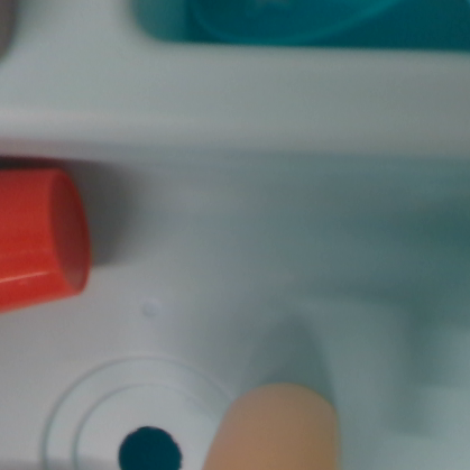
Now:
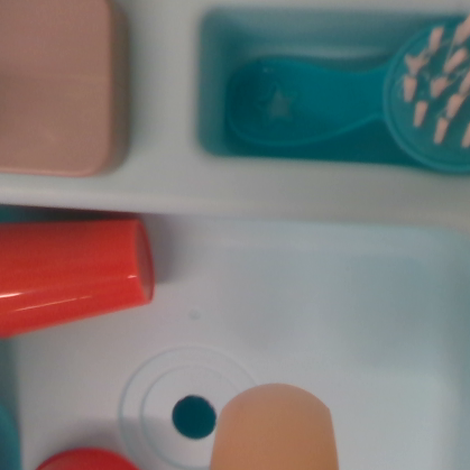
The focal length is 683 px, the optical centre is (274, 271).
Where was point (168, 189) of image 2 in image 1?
[85, 94]
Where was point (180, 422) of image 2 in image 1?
[130, 466]
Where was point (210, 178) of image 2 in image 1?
[156, 76]
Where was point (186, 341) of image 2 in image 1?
[138, 350]
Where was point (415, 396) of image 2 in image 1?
[464, 427]
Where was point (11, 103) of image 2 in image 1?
out of view
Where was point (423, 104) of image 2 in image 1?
out of view
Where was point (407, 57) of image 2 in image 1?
out of view
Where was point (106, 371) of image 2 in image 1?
[22, 394]
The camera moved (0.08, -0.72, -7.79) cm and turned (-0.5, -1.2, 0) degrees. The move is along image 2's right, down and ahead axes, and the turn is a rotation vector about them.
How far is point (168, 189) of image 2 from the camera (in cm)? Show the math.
Match in image 1: (85, 94)
Lens distortion: small
Without the rotation = (85, 94) rotated by (0.5, 1.2, 0) degrees = (100, 89)
Disparity in y = 89 - 189 = -100 px
Pixels from centre = 89 - 271 = -182 px
Depth = (focal length · move down - pixels from centre · move ahead) / disparity = (683 · (-0.72) - (-182) · (-7.79)) / (-100) = (-491.76 - 1417.78) / (-100) = -1909.54 / (-100) = 19.1 cm
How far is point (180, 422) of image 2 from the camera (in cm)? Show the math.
Match in image 1: (130, 466)
Lens distortion: small
Without the rotation = (130, 466) rotated by (0.5, 1.2, 0) degrees = (145, 459)
Disparity in y = 459 - 422 = 37 px
Pixels from centre = 459 - 271 = 188 px
Depth = (focal length · move down - pixels from centre · move ahead) / disparity = (683 · (-0.72) - 188 · (-7.79)) / 37 = (-491.76 - (-1464.52)) / 37 = 972.76 / 37 = 26.3 cm
